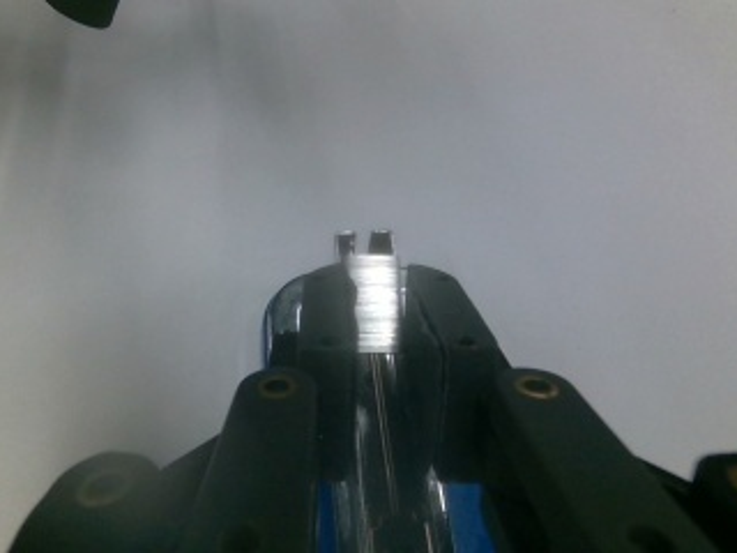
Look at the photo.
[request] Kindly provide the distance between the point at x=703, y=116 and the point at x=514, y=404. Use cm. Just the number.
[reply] 21
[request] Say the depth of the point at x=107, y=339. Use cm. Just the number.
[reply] 15
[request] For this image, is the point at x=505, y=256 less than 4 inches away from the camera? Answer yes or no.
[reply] no
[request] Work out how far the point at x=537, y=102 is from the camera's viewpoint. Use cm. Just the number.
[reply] 22
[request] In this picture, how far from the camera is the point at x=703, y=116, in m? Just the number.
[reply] 0.22
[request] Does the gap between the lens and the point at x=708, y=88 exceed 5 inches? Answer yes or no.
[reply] yes
